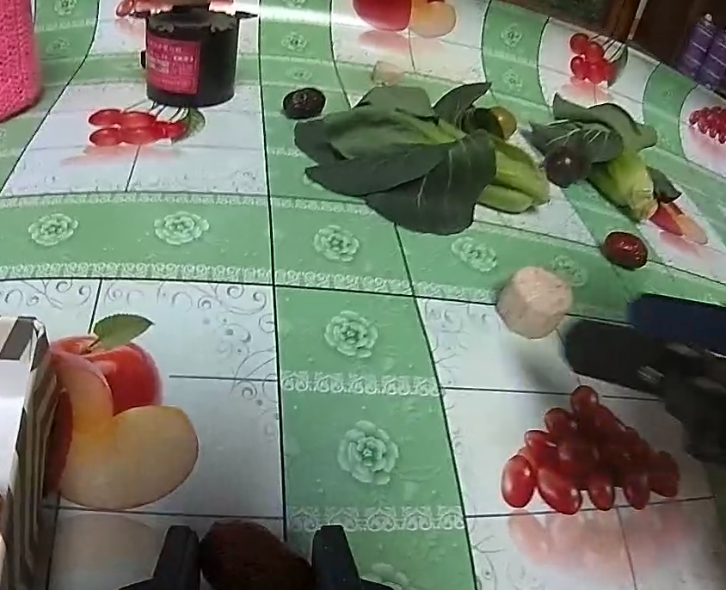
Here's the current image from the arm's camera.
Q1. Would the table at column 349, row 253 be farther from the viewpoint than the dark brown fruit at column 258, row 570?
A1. yes

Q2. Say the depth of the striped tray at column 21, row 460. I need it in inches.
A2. 3.9 in

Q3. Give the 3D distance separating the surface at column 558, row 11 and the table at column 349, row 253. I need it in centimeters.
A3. 127.5 cm

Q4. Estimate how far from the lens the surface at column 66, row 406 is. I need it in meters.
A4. 0.148 m

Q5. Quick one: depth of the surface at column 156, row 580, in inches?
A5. 3.3 in

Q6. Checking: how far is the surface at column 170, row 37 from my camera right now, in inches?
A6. 10.7 in

